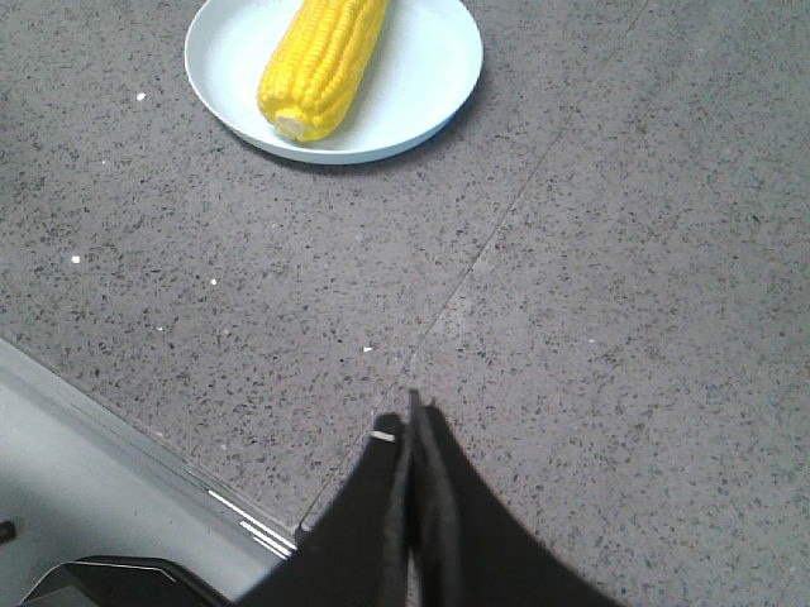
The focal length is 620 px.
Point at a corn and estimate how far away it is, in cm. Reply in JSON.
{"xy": [322, 63], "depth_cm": 34.3}
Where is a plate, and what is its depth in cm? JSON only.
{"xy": [430, 63], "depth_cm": 41.1}
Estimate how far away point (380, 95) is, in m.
0.39
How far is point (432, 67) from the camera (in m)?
0.41
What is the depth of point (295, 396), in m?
0.29
